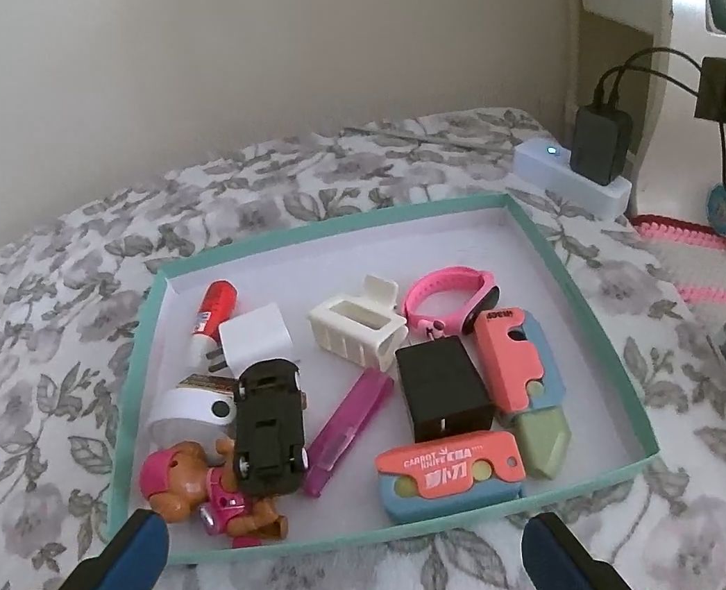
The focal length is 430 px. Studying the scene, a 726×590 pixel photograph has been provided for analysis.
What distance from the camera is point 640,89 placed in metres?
0.363

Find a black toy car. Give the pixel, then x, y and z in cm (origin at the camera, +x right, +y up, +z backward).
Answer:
(268, 427), at (-4.5, -6.2, -19.3)

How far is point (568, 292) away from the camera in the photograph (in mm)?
257

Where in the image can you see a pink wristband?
(449, 298)

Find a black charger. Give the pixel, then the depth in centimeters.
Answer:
(580, 165), 33.8 centimeters

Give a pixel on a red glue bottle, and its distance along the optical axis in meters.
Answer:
[216, 309], 0.289 meters

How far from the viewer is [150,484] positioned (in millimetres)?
179

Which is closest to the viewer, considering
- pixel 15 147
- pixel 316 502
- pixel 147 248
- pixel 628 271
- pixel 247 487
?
pixel 247 487

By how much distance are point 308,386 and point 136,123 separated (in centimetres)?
50.7

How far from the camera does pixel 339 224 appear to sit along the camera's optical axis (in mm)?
328

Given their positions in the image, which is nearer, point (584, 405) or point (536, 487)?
point (536, 487)

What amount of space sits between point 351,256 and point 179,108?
1.282 ft

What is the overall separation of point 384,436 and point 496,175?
0.295m

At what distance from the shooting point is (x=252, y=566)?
0.179 meters

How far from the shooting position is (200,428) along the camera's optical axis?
202 millimetres

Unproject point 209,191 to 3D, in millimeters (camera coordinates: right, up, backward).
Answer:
(-175, 128, -470)

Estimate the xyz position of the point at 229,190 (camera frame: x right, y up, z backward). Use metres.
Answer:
(-0.147, 0.123, -0.459)

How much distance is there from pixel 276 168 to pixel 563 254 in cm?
32.2

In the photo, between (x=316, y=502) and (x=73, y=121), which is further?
(x=73, y=121)

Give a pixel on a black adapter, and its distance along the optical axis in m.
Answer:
[442,392], 0.205 m

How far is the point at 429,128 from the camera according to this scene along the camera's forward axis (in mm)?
502

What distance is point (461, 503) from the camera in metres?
0.173

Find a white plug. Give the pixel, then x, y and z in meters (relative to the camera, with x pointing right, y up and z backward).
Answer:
(255, 336), at (-0.065, -0.024, -0.252)
